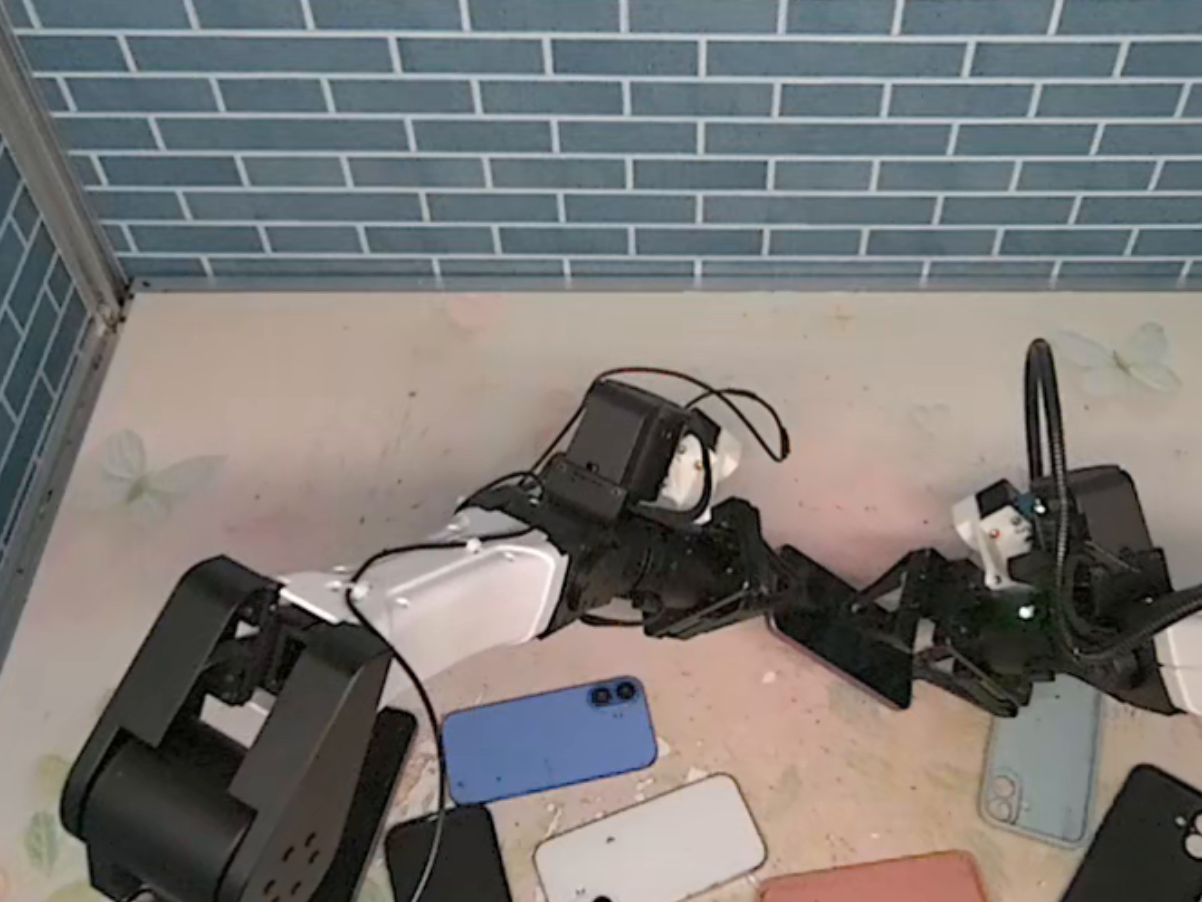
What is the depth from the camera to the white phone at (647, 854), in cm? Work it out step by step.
True size ≈ 15.3 cm
Opposite edges: (539, 894), (755, 813)
Apparent size = √((755 − 539)² + (894 − 813)²) = 231 px
Focal length ≈ 1330 px
Depth = focal length × true size / apparent size = 1330 × 15.3 / 231 = 88.1 cm
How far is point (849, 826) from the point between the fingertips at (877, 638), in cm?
13.3
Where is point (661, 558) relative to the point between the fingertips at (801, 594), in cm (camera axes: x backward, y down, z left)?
10.4, -3.7, 9.4
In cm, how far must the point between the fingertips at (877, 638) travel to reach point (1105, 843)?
20.3
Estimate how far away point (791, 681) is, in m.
0.983
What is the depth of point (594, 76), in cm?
109.6
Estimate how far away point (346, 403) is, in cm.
116.0
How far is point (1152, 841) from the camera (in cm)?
90.7
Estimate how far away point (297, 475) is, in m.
1.103
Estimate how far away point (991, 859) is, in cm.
89.7
